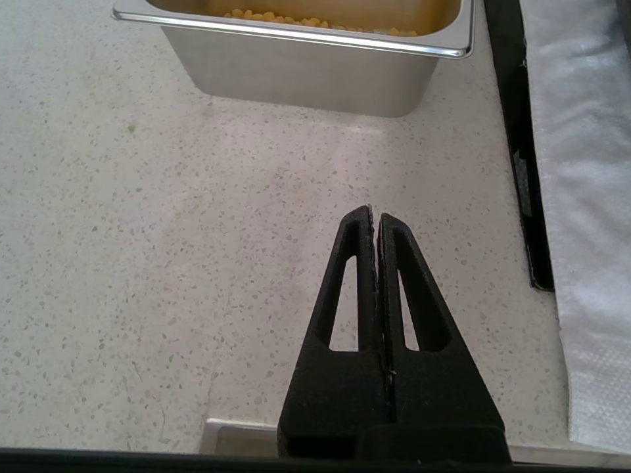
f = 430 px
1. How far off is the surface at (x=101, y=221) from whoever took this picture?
About 306 mm
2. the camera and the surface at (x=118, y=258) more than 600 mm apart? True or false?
False
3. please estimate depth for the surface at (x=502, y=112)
About 345 mm
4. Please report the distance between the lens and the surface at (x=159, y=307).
About 276 mm
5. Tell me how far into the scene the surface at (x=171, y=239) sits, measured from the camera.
About 297 mm
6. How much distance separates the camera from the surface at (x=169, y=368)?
About 259 mm
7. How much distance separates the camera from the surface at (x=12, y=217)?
About 311 mm
